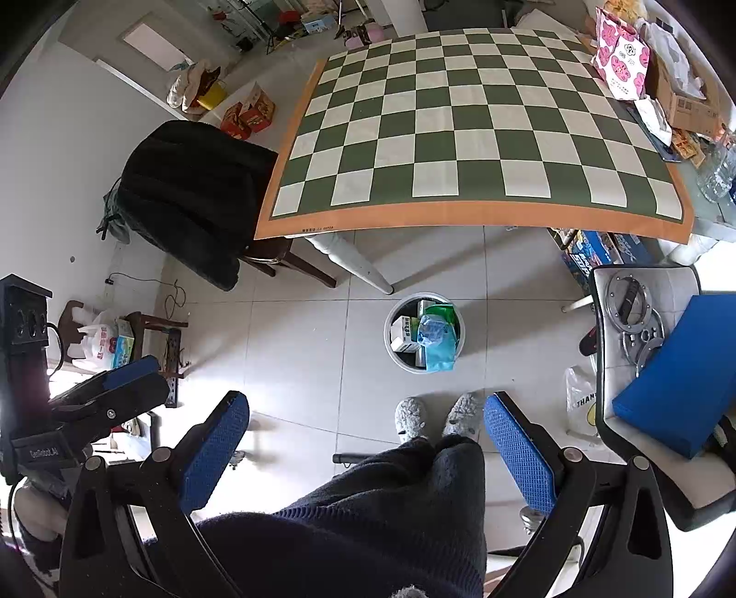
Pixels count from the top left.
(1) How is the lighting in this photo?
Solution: The room is brightly lit, with some overexposed white areas near the lower edges.
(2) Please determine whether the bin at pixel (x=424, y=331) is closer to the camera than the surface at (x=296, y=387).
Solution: yes
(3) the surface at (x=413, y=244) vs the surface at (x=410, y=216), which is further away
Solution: surface at (x=413, y=244)
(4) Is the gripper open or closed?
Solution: The gripper is open, with a wide gap between its jaws.
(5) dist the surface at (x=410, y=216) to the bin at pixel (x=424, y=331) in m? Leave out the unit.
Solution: 0.430
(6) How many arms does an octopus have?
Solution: An octopus has eight arms.
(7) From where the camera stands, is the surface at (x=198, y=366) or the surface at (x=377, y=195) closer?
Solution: surface at (x=377, y=195)
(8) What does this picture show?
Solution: It is a wide-angle view looking down at a tiled room, with a table under a green and white checkered cloth, a small bin on the floor, cluttered chairs, a person's legs and feet, and gripper jaws with blue pads.
